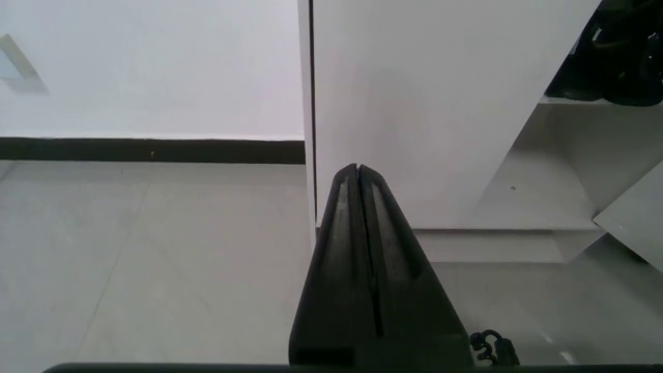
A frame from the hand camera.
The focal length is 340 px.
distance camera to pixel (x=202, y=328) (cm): 51.4
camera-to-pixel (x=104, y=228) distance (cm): 61.1
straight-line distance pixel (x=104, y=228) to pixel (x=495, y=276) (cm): 70.4
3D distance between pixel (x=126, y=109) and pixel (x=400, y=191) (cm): 51.5
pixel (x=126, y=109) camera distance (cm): 61.4
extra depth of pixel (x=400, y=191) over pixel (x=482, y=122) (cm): 9.2
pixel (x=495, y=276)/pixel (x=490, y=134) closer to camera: pixel (x=490, y=134)
